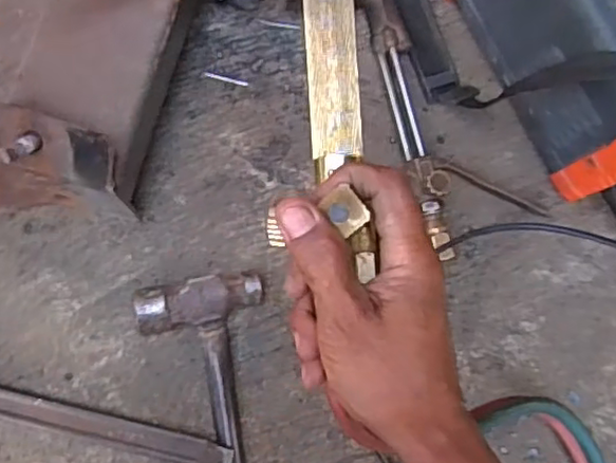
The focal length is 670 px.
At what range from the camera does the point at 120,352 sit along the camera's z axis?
57.1cm

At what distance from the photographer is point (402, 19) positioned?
2.023 ft

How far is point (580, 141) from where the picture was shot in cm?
55.1

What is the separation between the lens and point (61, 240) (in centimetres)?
58.0

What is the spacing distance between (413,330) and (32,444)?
15.16 inches

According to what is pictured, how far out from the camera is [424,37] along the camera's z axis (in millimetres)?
622

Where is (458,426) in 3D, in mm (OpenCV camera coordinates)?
(74, 95, 325)

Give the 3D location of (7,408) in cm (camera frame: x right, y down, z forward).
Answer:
(-24.7, 14.6, 55.3)

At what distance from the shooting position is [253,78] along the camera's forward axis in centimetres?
61.7

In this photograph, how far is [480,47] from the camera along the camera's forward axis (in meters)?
0.624

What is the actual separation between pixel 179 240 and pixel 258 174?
91 mm

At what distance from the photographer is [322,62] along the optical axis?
35.7 centimetres

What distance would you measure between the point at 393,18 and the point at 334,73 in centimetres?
28.7

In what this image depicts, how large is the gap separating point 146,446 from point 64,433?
71 millimetres

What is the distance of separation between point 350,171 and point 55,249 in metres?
0.345

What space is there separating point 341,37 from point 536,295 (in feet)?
1.144

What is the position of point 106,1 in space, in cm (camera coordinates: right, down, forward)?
(-15.7, -17.9, 52.7)

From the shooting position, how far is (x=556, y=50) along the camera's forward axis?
0.520m
